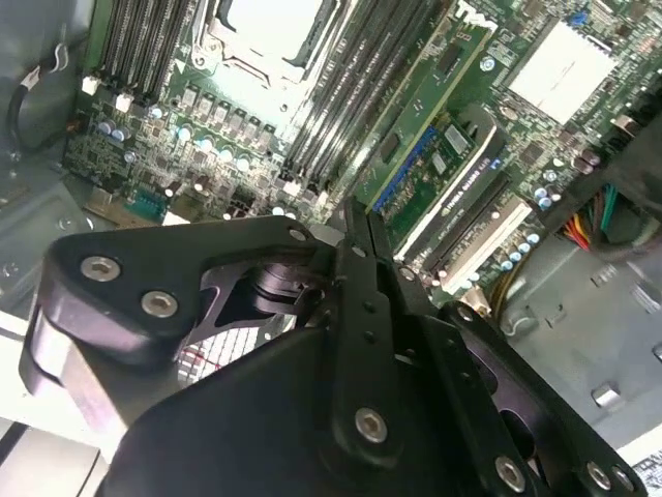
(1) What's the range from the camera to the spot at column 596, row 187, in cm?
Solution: The camera is 25.4 cm from the spot at column 596, row 187.
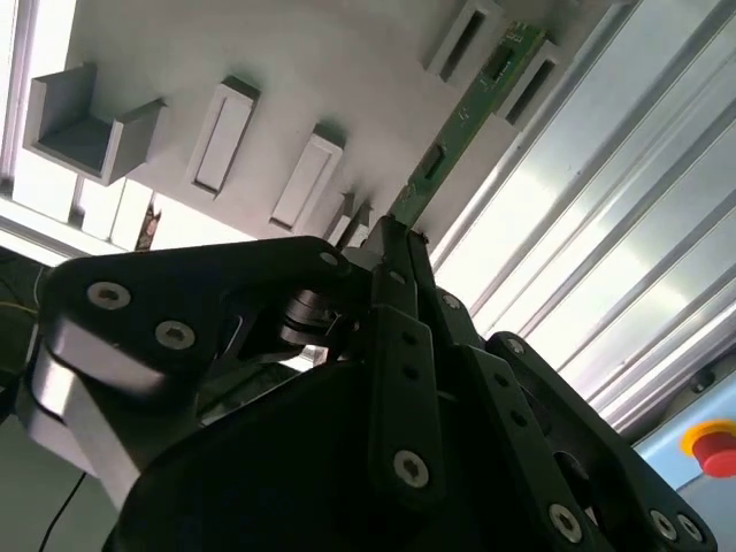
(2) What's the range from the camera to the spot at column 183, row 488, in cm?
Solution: The camera is 5.6 cm from the spot at column 183, row 488.
